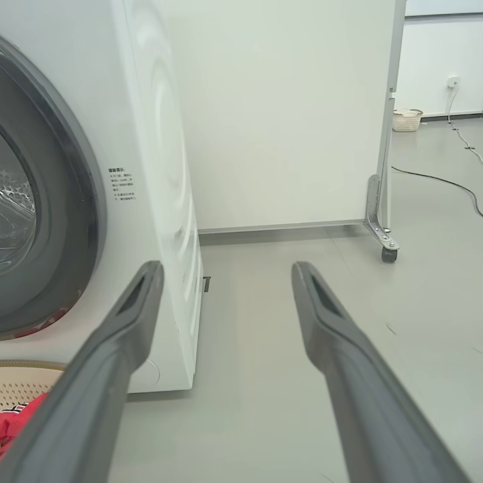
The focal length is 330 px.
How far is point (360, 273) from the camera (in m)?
1.010
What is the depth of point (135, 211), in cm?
47.5
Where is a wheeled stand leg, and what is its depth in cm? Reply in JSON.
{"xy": [373, 190], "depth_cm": 106.3}
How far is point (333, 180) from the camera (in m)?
1.060
